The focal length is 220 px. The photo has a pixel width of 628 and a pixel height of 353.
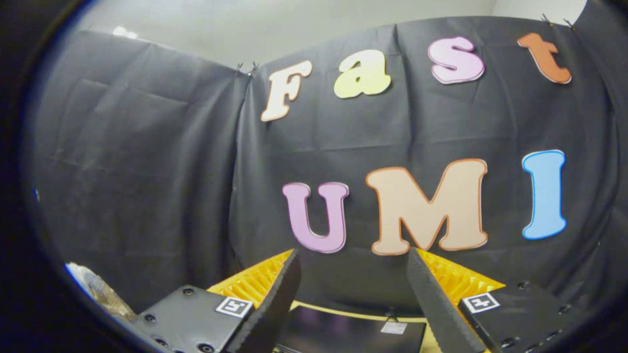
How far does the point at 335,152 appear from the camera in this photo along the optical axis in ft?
2.534

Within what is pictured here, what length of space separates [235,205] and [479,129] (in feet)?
3.560

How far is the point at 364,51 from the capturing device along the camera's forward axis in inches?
29.01

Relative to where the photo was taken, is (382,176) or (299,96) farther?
(299,96)

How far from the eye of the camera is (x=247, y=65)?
1272 millimetres

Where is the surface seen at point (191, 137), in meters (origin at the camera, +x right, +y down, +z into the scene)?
(-0.609, -0.201, 0.926)

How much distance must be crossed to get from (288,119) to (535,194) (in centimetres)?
99.2

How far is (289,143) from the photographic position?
0.906m

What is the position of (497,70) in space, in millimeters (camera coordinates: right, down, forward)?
(593, -412, 439)

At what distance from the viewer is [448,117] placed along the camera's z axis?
552 mm

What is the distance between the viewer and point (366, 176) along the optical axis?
0.694 meters

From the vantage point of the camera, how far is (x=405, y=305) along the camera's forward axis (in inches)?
22.74

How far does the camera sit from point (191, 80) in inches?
36.17

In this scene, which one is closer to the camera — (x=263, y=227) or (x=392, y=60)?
(x=392, y=60)

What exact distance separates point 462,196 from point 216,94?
1.259 meters

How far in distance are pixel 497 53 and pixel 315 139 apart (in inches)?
31.93
